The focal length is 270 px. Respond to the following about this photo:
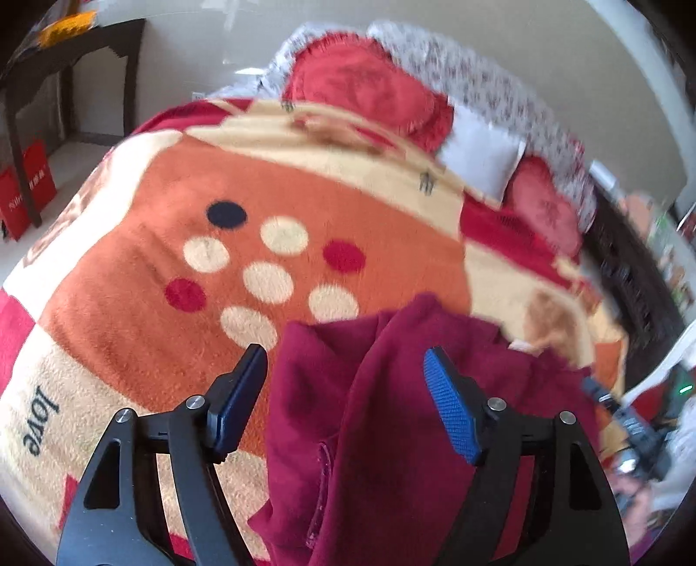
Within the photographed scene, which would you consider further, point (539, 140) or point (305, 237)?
point (539, 140)

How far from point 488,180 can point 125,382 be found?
0.806 meters

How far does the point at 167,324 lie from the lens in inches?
6.04

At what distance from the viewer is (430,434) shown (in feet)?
0.498

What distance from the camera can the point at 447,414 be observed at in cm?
8.4

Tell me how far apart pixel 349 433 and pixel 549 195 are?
3.166 ft

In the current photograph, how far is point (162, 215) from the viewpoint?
7.48 inches

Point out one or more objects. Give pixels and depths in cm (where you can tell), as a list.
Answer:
- white pillow (479, 161): 58.9 cm
- maroon garment (370, 436)
- dark side table (74, 57)

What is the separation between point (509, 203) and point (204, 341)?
0.875 m

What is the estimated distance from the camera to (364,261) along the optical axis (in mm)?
216

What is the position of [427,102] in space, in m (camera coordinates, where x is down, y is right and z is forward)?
(-0.444, 0.203, 0.523)

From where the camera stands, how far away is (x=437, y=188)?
1.007 ft

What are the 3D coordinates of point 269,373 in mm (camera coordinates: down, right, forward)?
(61, -51, 172)

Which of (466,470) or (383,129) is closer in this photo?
(466,470)

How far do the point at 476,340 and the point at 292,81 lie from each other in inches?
29.01

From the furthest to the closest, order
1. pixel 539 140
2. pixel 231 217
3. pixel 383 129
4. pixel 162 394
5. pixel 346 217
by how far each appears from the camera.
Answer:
pixel 539 140, pixel 383 129, pixel 346 217, pixel 231 217, pixel 162 394

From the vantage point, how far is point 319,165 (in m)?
0.258

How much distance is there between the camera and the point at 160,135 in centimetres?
21.9
